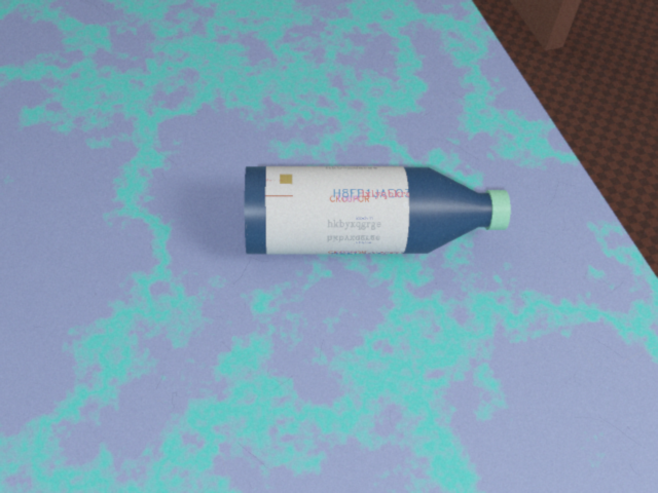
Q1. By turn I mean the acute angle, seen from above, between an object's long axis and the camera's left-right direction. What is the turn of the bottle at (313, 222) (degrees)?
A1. 2 degrees.

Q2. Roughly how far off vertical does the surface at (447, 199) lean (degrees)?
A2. 56 degrees.

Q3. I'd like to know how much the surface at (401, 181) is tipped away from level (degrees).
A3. 3 degrees.

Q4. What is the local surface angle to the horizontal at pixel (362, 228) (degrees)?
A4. 61 degrees.

